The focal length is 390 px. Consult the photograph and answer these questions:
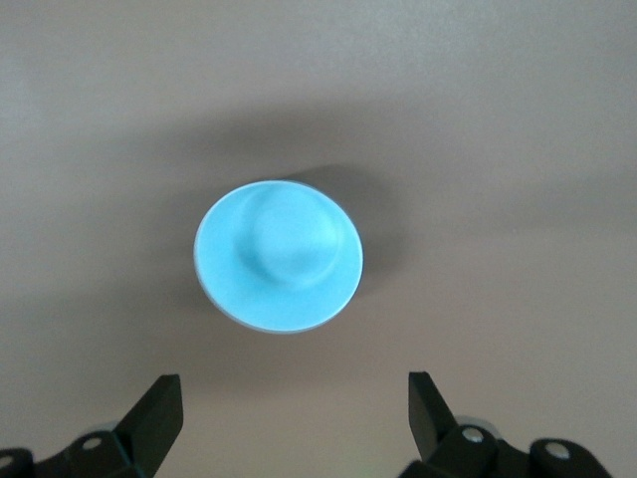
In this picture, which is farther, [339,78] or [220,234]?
[220,234]

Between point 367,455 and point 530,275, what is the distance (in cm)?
27.1

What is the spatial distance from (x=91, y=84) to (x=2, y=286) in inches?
8.73

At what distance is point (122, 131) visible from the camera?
298 millimetres

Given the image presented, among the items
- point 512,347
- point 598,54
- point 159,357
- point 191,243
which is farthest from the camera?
point 159,357

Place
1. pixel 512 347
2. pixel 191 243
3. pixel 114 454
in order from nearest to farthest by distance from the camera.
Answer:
pixel 114 454, pixel 191 243, pixel 512 347

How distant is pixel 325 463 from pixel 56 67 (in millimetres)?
465

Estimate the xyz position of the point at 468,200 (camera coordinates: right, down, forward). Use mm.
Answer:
(118, -32, 308)

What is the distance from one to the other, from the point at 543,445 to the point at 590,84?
0.888ft

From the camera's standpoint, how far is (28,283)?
0.36 m

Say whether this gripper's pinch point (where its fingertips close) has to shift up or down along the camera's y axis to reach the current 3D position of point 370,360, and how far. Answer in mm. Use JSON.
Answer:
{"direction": "down", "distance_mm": 59}

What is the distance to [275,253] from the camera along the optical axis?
33.1 centimetres

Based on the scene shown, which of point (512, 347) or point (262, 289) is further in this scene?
point (512, 347)

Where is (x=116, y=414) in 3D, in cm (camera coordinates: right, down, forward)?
(-22.8, 19.5, 42.7)

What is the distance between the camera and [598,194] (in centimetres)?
30.0

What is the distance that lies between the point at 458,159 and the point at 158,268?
272mm

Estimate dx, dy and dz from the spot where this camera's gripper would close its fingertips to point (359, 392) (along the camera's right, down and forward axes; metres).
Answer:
(0.051, 0.098, 0.234)

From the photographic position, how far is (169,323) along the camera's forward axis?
372 millimetres

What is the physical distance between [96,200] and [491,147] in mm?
322

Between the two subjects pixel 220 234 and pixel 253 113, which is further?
pixel 220 234

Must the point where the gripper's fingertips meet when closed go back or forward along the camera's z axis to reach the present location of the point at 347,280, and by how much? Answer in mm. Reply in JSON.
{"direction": "forward", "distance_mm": 142}

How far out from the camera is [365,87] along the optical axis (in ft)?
0.91

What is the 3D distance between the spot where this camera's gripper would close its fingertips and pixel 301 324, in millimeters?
147

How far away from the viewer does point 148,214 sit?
326 millimetres

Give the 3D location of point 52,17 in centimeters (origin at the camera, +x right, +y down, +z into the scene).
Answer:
(-18.8, -15.6, 26.7)

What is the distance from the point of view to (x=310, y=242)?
32.6cm

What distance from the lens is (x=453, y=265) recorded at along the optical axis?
332mm
